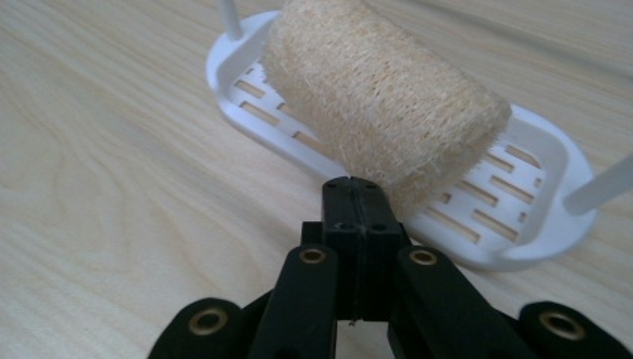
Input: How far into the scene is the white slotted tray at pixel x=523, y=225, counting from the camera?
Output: ~12.2 cm
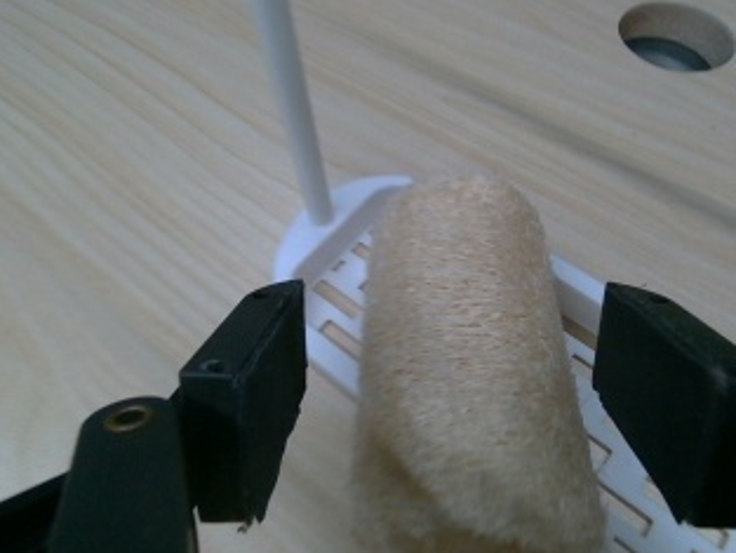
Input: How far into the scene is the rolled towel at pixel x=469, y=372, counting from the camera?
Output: ~9.6 cm
